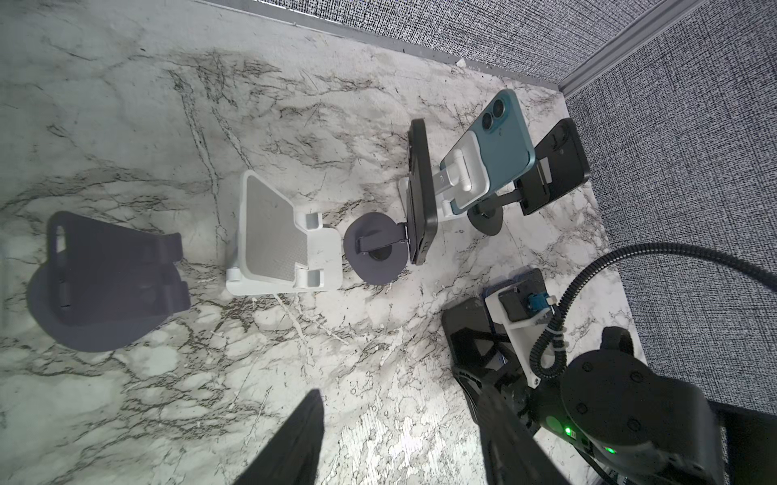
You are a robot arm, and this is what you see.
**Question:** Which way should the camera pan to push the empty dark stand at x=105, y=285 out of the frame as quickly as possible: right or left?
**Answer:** Right.

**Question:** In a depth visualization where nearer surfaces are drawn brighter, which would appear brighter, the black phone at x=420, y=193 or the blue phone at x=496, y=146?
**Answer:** The black phone.

